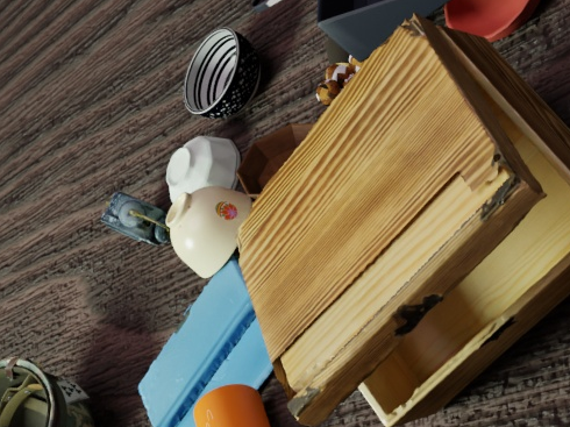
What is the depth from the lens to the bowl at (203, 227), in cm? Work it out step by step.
Edge pixels: (208, 187), (208, 279)
Real size parallel to the image plane ≈ 11.4 cm
Apparent size = 279 - 187 = 92 px
Focal length ≈ 1070 px
Distance from the camera = focal length × real size / apparent size = 1070 × 11.4 / 92 = 132.6 cm
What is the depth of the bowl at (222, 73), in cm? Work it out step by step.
Edge pixels: (221, 28), (221, 119)
Real size parallel to the image plane ≈ 12.0 cm
Apparent size = 119 - 28 = 91 px
Distance from the camera = focal length × real size / apparent size = 1070 × 12.0 / 91 = 141.1 cm
